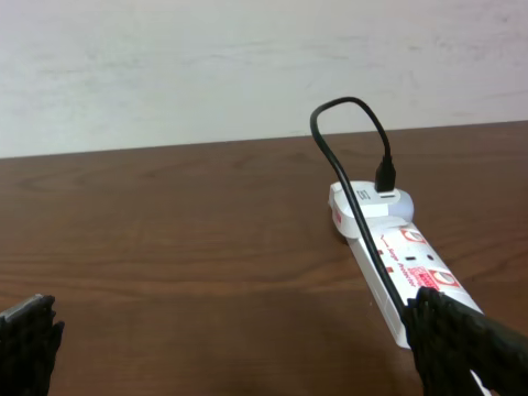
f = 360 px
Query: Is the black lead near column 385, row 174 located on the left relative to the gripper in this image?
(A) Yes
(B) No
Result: B
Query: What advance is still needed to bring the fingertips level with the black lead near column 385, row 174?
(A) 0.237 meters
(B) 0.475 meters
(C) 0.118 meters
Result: A
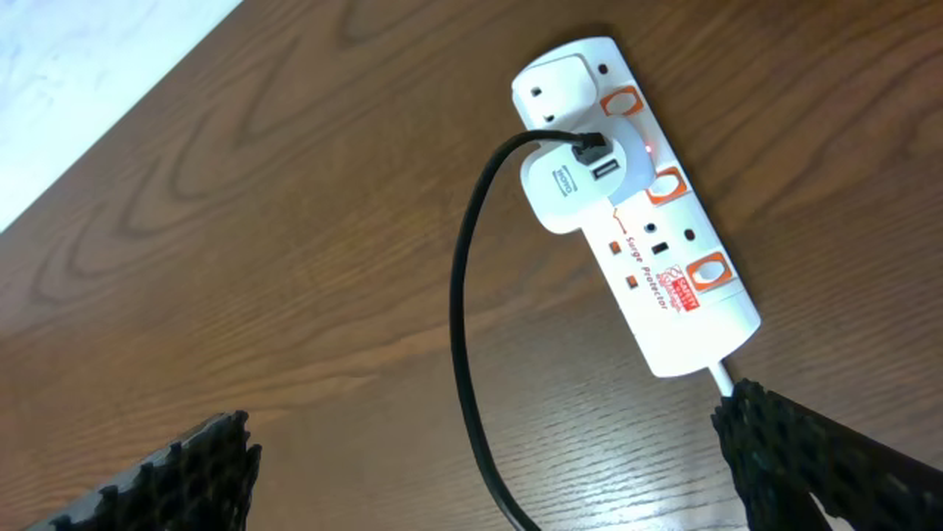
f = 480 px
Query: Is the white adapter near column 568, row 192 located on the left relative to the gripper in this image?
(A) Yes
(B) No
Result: B
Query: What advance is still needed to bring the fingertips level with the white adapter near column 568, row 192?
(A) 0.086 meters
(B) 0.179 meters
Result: B
